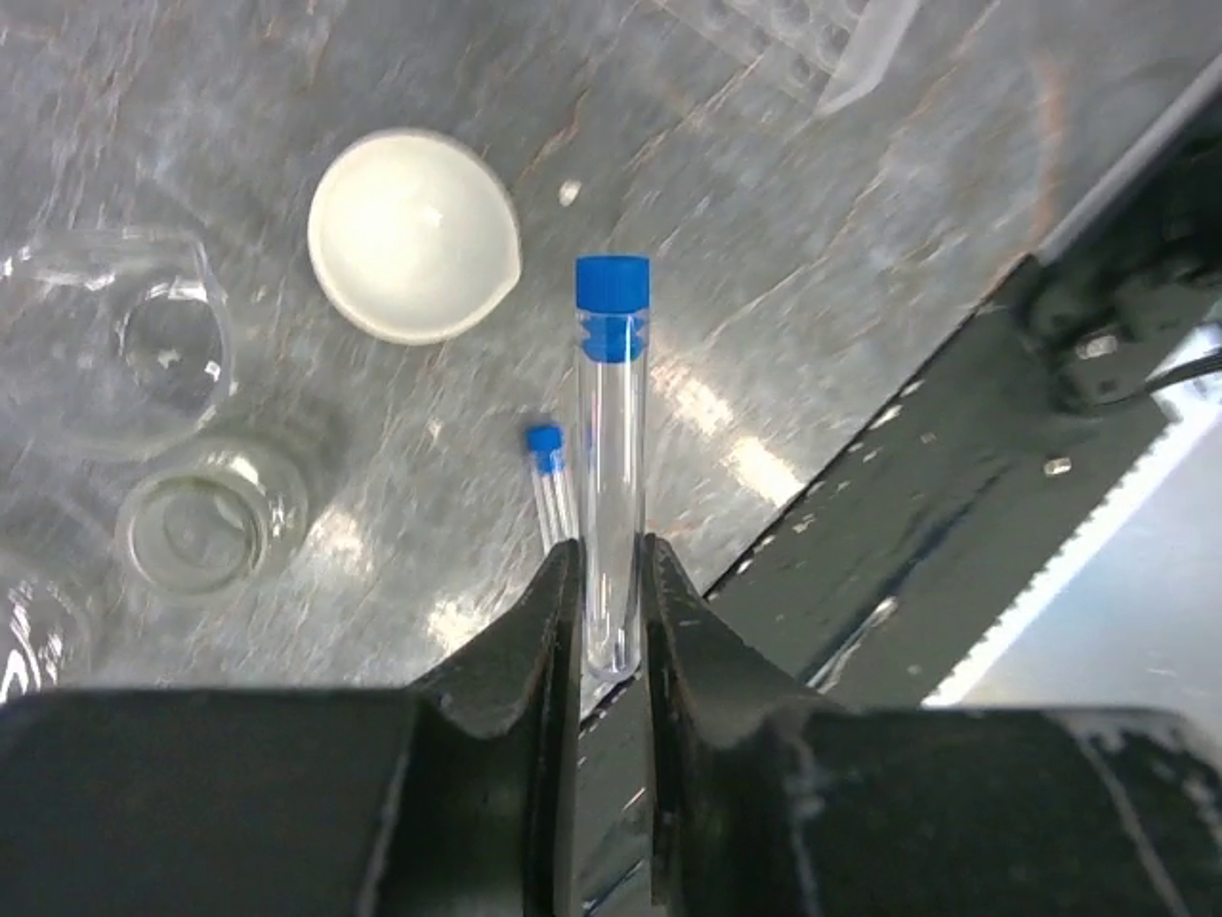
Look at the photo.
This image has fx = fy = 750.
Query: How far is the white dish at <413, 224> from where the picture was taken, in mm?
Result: About 247 millimeters.
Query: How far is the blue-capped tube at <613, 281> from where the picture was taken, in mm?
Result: About 124 millimeters.
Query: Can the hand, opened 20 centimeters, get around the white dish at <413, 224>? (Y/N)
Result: Y
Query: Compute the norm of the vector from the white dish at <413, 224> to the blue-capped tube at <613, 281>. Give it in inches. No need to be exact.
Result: Somewhere around 6 inches.
